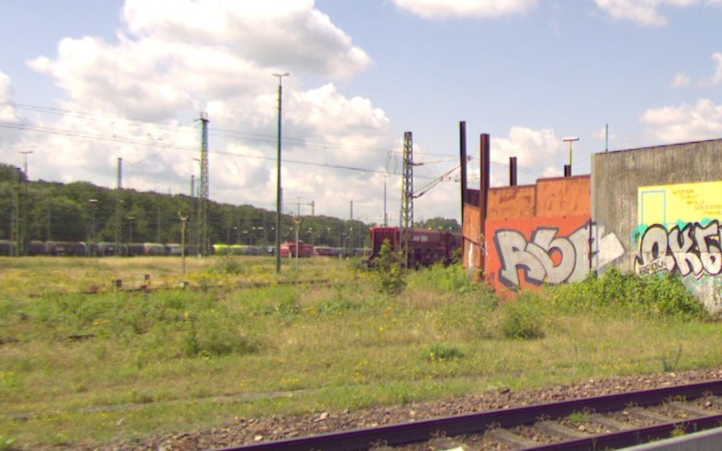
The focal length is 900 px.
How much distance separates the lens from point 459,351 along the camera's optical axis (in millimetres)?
13008

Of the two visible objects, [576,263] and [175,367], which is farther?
[576,263]

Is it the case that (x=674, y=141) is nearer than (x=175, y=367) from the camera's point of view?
No

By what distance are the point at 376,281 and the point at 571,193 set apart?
21.2 ft

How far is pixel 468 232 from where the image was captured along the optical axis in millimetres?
28348

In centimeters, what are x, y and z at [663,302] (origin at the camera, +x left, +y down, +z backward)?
(-672, 164, -1935)

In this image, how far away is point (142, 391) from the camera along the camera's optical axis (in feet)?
35.5

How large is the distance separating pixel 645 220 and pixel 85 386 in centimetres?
1396

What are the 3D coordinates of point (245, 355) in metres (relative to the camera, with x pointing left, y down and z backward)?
(1.60, 1.78, -13.20)

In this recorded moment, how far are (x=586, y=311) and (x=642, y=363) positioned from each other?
27.5 ft

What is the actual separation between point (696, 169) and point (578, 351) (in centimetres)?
917

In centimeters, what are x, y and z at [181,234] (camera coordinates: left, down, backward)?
(1213, 58, -6510)

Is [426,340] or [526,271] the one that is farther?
[526,271]

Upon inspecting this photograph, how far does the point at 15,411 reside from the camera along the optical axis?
9936 millimetres

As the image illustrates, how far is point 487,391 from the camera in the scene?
10.3 m

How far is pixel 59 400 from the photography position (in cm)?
1050

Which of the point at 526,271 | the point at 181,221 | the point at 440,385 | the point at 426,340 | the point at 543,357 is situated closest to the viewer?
the point at 440,385

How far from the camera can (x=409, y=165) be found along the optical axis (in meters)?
57.7

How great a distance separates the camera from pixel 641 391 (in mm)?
9487

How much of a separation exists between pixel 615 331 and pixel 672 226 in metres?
4.61

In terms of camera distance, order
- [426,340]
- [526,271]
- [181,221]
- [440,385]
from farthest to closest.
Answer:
1. [181,221]
2. [526,271]
3. [426,340]
4. [440,385]

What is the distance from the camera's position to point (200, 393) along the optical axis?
10.6 m

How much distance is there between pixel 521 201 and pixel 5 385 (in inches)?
653
